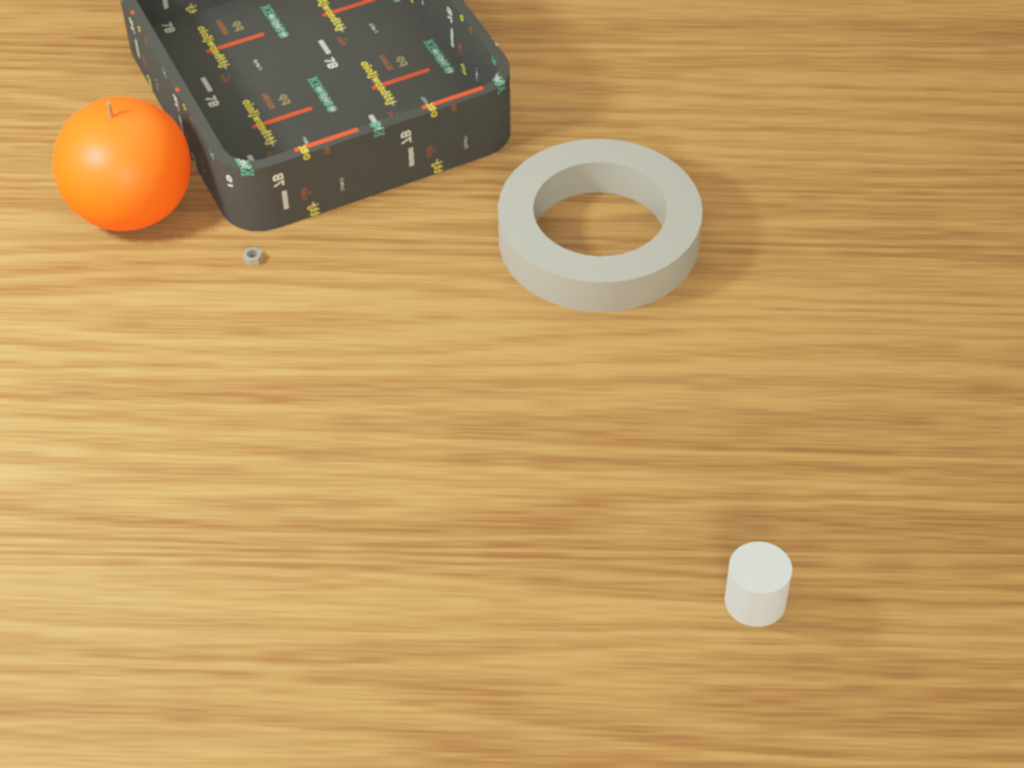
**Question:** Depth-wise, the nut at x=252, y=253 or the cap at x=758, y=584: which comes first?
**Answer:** Weighing the nut at x=252, y=253 against the cap at x=758, y=584 for camera distance, the nearer is the cap.

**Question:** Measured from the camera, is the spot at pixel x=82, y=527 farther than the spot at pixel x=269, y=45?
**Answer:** no

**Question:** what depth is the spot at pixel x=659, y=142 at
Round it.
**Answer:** Measured from the camera, the spot at pixel x=659, y=142 is 116 cm away.

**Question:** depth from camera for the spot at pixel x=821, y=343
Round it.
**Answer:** Relative to the camera, the spot at pixel x=821, y=343 sits at a depth of 106 cm.

